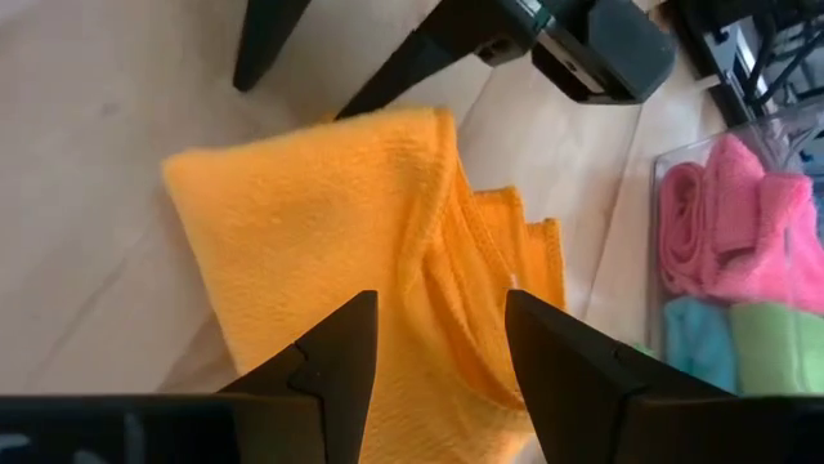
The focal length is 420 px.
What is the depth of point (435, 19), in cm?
13.5
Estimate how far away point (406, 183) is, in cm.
13.3
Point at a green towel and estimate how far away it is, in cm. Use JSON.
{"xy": [777, 333], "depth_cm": 24.8}
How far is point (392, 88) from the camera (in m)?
0.142
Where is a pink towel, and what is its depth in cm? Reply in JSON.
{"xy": [739, 246], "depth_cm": 26.5}
